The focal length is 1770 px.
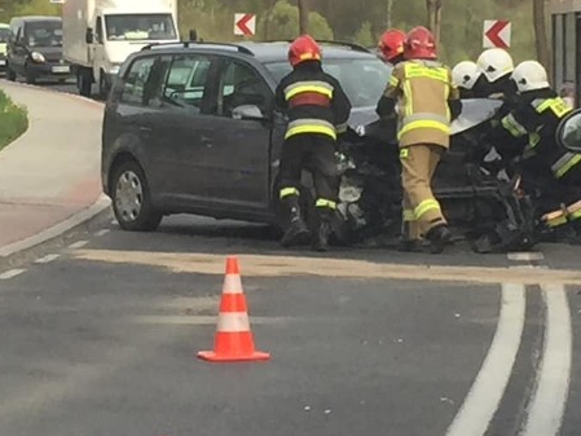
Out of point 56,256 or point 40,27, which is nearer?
point 56,256

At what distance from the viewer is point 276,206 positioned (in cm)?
1476

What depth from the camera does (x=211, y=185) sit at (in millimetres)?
15488

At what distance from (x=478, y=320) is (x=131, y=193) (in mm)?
6230

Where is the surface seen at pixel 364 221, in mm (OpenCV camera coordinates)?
(616, 33, 14774)

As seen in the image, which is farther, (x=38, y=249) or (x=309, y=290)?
(x=38, y=249)

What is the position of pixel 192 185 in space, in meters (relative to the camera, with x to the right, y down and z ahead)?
(-0.87, -0.29, 15.71)

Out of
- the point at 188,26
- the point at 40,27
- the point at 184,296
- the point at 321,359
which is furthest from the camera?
the point at 188,26

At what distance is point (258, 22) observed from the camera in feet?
228

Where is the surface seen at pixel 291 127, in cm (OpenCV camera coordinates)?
(1, -72, 1410)

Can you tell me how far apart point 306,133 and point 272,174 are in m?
0.86

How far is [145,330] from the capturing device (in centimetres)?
1079

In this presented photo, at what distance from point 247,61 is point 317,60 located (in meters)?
1.13

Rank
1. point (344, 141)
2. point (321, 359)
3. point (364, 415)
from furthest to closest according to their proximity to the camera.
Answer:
point (344, 141) → point (321, 359) → point (364, 415)

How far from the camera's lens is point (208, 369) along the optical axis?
937 cm

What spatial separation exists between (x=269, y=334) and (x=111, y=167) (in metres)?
6.58

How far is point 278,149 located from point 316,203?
2.24 ft

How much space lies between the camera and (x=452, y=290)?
12260 mm

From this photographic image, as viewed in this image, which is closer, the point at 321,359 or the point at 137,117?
the point at 321,359

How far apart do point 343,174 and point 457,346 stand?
463 cm

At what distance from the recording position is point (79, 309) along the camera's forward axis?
38.2 ft

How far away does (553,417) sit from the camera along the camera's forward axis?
7923mm

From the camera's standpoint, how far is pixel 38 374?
30.4 ft
